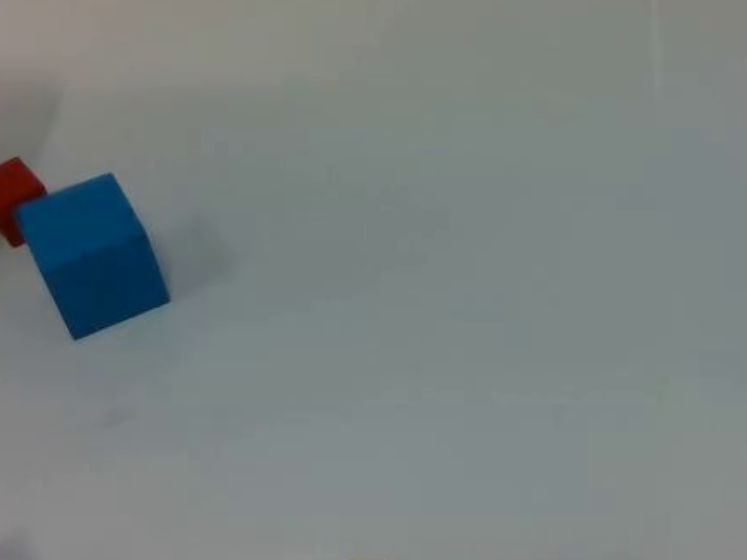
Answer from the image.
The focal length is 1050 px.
1. Is the small blue block at [82, 230] too wide to fit in a gripper that opens to 12 cm?
no
2. Relative to the small red cube at [9, 184], where is the small blue block at [82, 230] along the camera's left/right, up/down and forward/back axes? (in centimetres)
right 5.5 cm / down 3.0 cm / back 5.4 cm
